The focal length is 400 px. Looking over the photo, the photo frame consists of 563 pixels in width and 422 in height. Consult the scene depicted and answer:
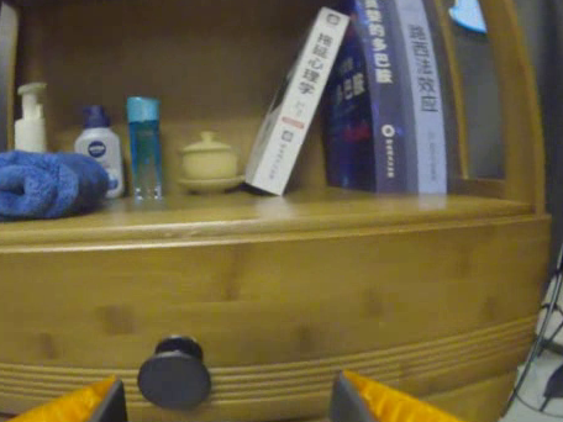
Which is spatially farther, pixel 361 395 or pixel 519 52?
pixel 519 52

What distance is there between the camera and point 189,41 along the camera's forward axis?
0.559m

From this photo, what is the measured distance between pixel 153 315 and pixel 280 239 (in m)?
0.091

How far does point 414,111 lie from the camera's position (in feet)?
1.285

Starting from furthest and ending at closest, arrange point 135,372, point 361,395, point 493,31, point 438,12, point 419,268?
point 438,12 > point 493,31 > point 419,268 > point 135,372 > point 361,395

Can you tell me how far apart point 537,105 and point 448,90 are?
12.4cm

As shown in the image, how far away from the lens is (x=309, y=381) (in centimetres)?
24.6

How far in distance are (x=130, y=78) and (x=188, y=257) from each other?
0.449m

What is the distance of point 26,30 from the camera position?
499 millimetres

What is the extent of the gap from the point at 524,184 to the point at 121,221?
306mm

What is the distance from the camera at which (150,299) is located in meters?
0.223

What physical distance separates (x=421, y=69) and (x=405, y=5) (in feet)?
0.291

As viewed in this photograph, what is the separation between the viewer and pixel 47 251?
0.679 feet

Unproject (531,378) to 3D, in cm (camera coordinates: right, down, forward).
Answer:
(93.8, 66.8, 114.6)

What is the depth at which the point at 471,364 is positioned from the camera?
0.887 feet

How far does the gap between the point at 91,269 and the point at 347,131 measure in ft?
1.236

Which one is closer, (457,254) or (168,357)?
(168,357)

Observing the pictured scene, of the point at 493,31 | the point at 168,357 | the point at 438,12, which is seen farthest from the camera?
the point at 438,12

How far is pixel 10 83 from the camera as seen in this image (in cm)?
47.7

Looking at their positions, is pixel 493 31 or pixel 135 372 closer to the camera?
pixel 135 372

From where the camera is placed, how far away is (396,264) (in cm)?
24.8

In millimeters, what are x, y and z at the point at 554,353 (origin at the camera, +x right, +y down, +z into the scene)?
(1103, 609, 1229)

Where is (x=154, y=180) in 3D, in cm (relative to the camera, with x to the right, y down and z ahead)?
(-15.8, -4.5, 49.1)
